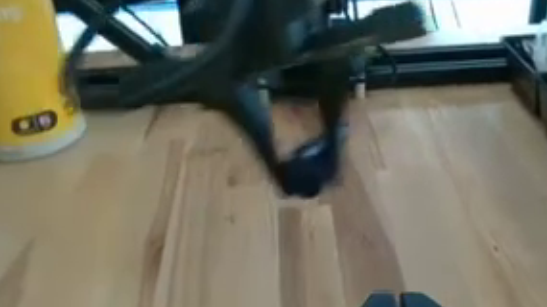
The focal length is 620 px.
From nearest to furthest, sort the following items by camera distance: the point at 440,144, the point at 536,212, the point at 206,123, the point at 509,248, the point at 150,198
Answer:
the point at 509,248
the point at 536,212
the point at 150,198
the point at 440,144
the point at 206,123

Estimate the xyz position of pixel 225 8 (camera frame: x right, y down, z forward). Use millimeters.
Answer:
(-22, -69, 310)

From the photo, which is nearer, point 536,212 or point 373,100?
point 536,212

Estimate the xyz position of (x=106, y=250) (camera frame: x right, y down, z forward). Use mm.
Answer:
(-127, 75, 492)

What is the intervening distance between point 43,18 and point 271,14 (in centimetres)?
34.8

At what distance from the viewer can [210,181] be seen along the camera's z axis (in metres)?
0.57

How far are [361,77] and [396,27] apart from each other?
344 mm

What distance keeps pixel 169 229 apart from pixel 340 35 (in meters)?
0.23

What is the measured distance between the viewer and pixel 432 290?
0.42 m

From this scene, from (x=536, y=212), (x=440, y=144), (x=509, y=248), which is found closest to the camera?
(x=509, y=248)

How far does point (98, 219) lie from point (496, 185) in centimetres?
33.6

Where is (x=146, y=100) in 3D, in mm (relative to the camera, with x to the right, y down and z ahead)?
(-75, -31, 393)

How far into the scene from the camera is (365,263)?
45.0 cm

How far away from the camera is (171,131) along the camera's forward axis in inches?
25.98

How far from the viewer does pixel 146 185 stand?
570 millimetres

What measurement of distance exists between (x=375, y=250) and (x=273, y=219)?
91 millimetres

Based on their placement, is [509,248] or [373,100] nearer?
[509,248]

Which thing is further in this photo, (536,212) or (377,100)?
(377,100)

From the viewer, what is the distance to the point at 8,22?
1.862 feet

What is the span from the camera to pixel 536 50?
2.090ft

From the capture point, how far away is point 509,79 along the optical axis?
0.70 meters

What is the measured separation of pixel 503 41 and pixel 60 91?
0.47 metres

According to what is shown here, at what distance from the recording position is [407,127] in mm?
627
